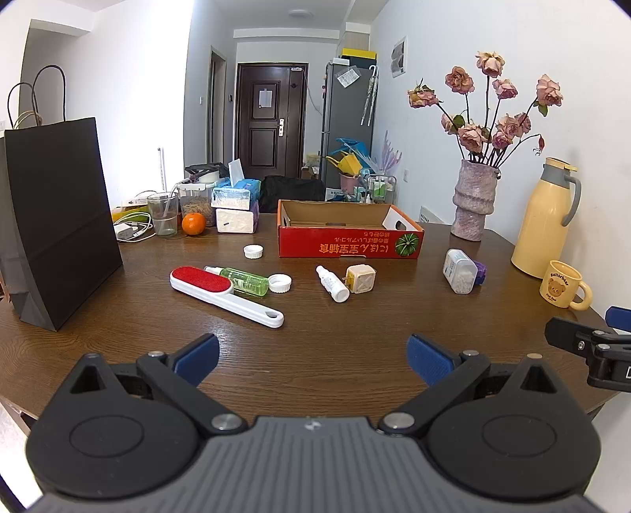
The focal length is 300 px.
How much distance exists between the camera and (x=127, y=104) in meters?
2.298

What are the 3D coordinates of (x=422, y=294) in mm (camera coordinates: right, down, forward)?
(204, 58, 531)

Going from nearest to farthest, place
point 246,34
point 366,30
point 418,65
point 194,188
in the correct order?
point 194,188
point 418,65
point 366,30
point 246,34

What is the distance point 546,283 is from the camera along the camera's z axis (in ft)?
1.710

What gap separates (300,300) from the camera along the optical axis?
49.2 centimetres

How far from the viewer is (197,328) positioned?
1.327 ft

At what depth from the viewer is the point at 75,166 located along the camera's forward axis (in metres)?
0.380

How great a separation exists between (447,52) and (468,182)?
115.5 cm

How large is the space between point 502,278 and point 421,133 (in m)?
1.530

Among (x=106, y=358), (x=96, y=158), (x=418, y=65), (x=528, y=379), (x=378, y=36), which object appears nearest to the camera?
(x=528, y=379)

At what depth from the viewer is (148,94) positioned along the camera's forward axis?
2.288 m

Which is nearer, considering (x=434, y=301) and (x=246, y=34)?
(x=434, y=301)

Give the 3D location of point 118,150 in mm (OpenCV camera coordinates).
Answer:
(-2117, -1227, 2510)

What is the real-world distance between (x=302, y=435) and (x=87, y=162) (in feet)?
1.974

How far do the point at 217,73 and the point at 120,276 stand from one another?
165.61 inches

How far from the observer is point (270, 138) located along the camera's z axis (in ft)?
15.169

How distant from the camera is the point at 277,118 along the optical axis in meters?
4.481

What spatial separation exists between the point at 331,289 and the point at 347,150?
8.969ft

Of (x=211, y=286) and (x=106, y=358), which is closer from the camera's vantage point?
(x=106, y=358)

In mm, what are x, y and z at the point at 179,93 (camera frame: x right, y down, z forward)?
(-1326, -1674, 2342)

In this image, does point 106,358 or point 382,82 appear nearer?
point 106,358

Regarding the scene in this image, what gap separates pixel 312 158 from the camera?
15.165ft

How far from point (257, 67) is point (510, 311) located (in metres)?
5.055
